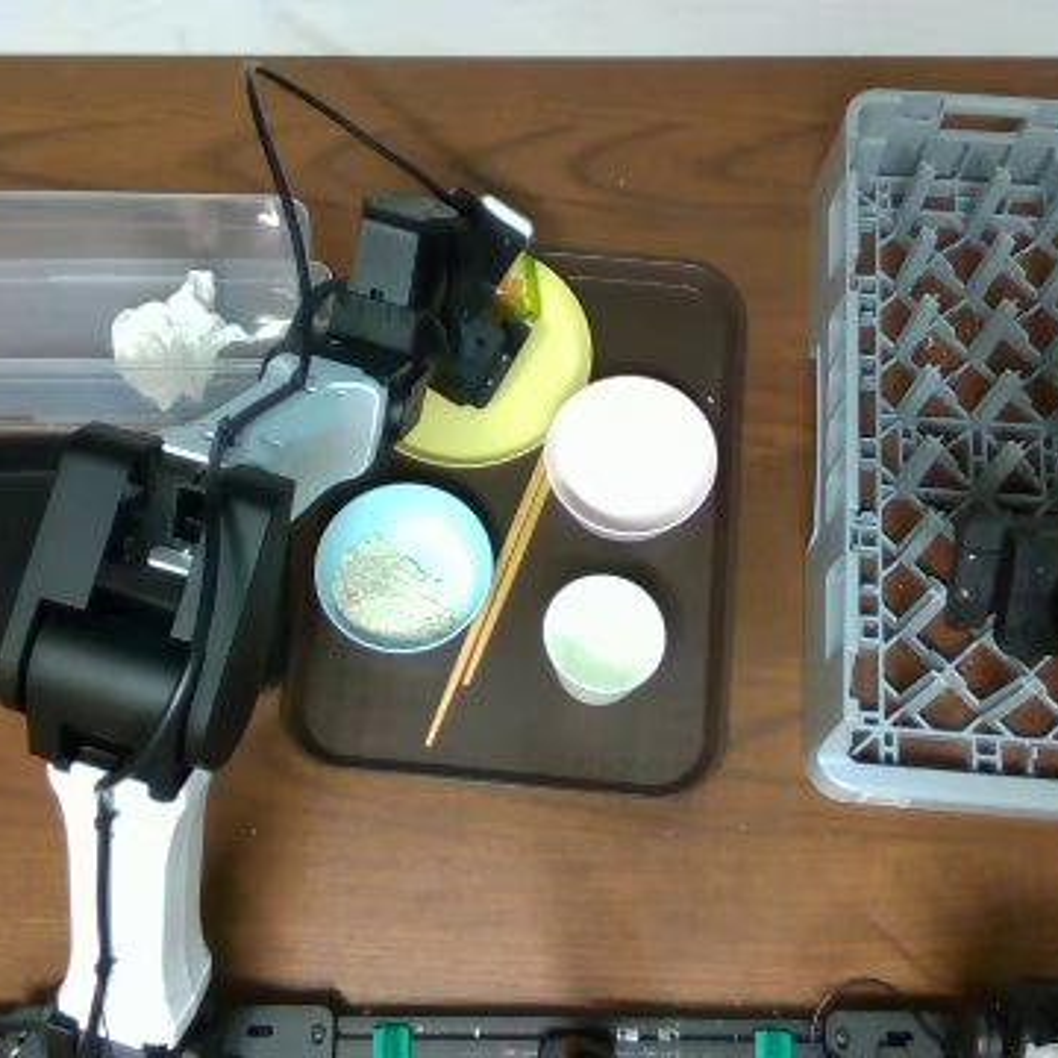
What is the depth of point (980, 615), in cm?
70.2
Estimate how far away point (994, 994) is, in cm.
71.8
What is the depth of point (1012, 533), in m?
0.665
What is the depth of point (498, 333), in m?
0.888
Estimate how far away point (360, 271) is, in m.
0.766
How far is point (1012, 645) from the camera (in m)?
0.678
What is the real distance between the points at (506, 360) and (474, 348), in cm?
2.9
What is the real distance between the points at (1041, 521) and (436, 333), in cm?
37.4
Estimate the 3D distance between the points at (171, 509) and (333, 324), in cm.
24.6
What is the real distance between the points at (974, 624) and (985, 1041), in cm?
21.7
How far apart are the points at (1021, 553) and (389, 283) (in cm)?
36.8
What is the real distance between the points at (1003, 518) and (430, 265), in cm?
34.5
